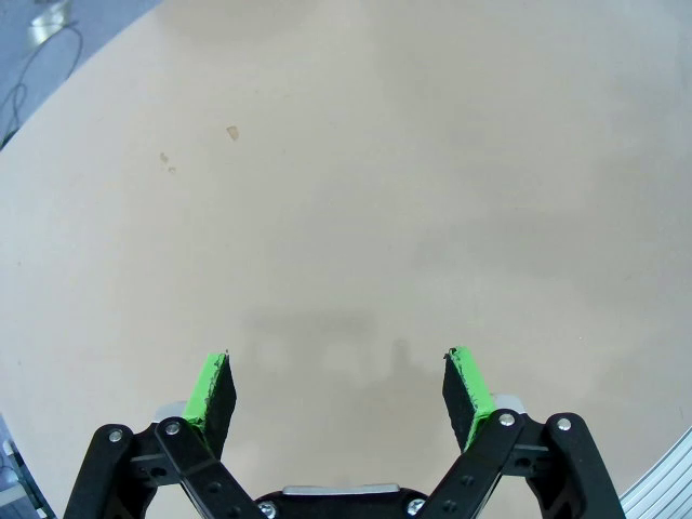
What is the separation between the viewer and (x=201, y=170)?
0.869ft

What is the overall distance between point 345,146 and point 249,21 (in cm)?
14.7

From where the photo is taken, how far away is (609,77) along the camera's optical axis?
9.53 inches

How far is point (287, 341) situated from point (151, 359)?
106 mm

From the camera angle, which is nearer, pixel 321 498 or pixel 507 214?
pixel 321 498

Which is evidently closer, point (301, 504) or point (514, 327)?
point (301, 504)

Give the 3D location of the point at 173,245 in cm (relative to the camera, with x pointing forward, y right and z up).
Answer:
(26.2, -12.3, 1.4)

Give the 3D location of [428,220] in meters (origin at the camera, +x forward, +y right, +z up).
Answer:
(0.247, 0.053, 0.029)

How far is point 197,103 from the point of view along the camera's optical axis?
0.271 m

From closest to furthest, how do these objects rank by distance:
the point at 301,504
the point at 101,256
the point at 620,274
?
1. the point at 301,504
2. the point at 620,274
3. the point at 101,256

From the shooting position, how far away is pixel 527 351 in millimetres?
233

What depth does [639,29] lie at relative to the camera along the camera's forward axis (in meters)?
0.242

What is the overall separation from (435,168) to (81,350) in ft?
1.002

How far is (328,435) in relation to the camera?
0.241 meters

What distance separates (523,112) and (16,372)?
0.492 meters

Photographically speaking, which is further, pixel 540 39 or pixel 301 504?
pixel 540 39

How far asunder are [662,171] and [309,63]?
29.0 cm

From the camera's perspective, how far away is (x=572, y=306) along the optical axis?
0.233 meters

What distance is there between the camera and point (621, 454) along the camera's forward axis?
0.220 meters

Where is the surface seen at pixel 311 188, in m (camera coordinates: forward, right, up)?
(0.255, -0.022, 0.051)

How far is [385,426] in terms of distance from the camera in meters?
0.238

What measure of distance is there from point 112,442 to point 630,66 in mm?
407

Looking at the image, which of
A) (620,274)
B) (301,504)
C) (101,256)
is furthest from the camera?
(101,256)
